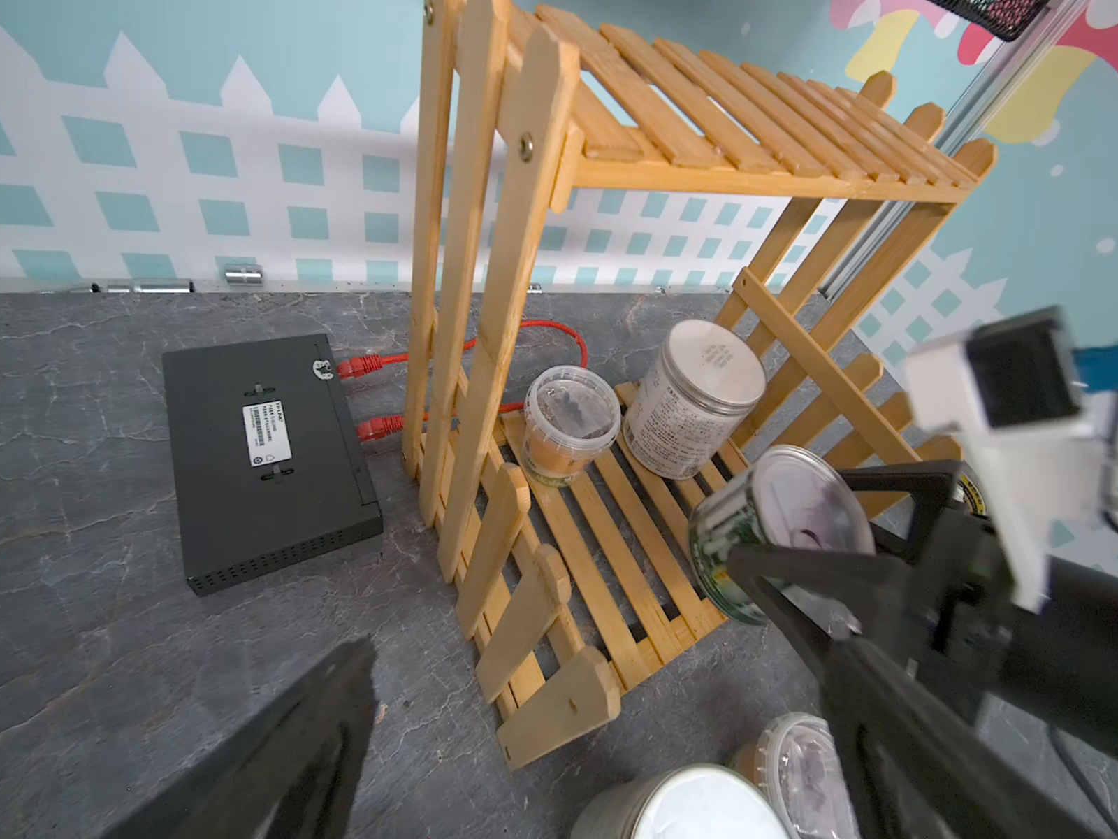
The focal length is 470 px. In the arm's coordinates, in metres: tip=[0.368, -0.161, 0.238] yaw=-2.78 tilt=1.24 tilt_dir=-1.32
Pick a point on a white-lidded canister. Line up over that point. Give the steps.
White-lidded canister: at (701, 389)
Where the gripper would land: (467, 797)
Gap right in the image ≈ 0.114 m
Gap up in the image ≈ 0.210 m
Image right, in the arm's axes = (cos(yaw), sin(yaw)) = (cos(-2.78), sin(-2.78)) = (-0.935, -0.354)
Image up, in the arm's axes = (-sin(yaw), cos(yaw)) = (0.354, -0.935)
Move = gap right × image right + gap up × image up = 0.114 × (-0.935, -0.354) + 0.210 × (0.354, -0.935) = (-0.032, -0.237) m
Target = tip + move = (0.368, -0.161) + (-0.032, -0.237) = (0.336, -0.398) m
Length of the move = √((-0.032)² + (-0.237)²) = 0.239 m
Lined up already (within 0.02 m)? 0.239 ≥ 0.02, so no
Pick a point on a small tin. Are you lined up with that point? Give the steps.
Small tin: at (790, 502)
Where the gripper would land: (467, 797)
Gap right in the image ≈ 0.122 m
Gap up in the image ≈ 0.098 m
Image right, in the arm's axes = (cos(yaw), sin(yaw)) = (cos(-2.78), sin(-2.78)) = (-0.935, -0.354)
Image up, in the arm's axes = (-sin(yaw), cos(yaw)) = (0.354, -0.935)
Move = gap right × image right + gap up × image up = 0.122 × (-0.935, -0.354) + 0.098 × (0.354, -0.935) = (-0.079, -0.135) m
Target = tip + move = (0.368, -0.161) + (-0.079, -0.135) = (0.289, -0.296) m
Length of the move = √((-0.079)² + (-0.135)²) = 0.156 m
Lined up (within 0.02 m)? 0.156 ≥ 0.02, so no
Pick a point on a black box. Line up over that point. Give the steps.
Black box: at (277, 499)
Where the gripper would land: (467, 797)
Gap right in the image ≈ -0.141 m
Gap up in the image ≈ 0.128 m
Image right, in the arm's axes = (cos(yaw), sin(yaw)) = (cos(-2.78), sin(-2.78)) = (-0.935, -0.354)
Image up, in the arm's axes = (-sin(yaw), cos(yaw)) = (0.354, -0.935)
Move = gap right × image right + gap up × image up = -0.141 × (-0.935, -0.354) + 0.128 × (0.354, -0.935) = (0.177, -0.070) m
Target = tip + move = (0.368, -0.161) + (0.177, -0.070) = (0.545, -0.231) m
Length of the move = √(0.177² + (-0.070)²) = 0.190 m
Lined up already (within 0.02 m)? 0.190 ≥ 0.02, so no
